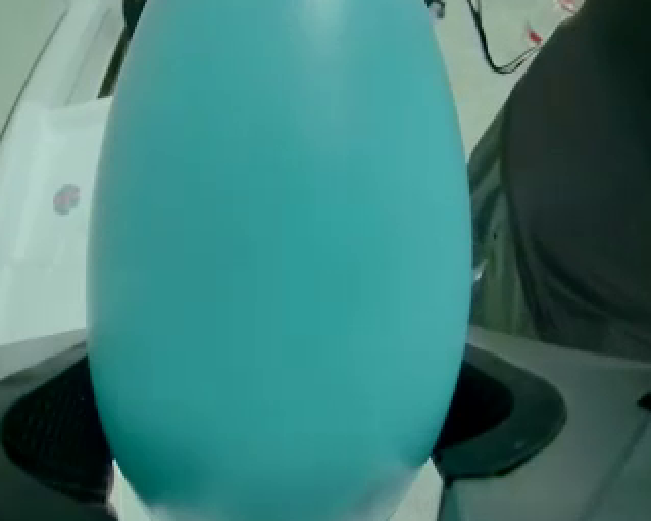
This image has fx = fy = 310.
Prompt: If you measured from the camera, would point 484,80 or the teal bottle at 278,221 be closer?
Response: The teal bottle at 278,221 sits closer.

Prompt: What's the camera's distance to point 82,133?
Response: 39.3 centimetres or so.

Prompt: What depth does the camera see point 196,160 at?
Response: About 4.7 centimetres from the camera.

Prompt: Please tell me whether point 23,305 or point 172,50 is farther from the camera.
Response: I'd go with point 23,305.

Prompt: is point 462,9 further away than 81 centimetres from cam
(yes/no)
Response: yes

Prompt: how far away is point 109,184 from the camera in this shot
Response: It's roughly 5.4 centimetres from the lens.

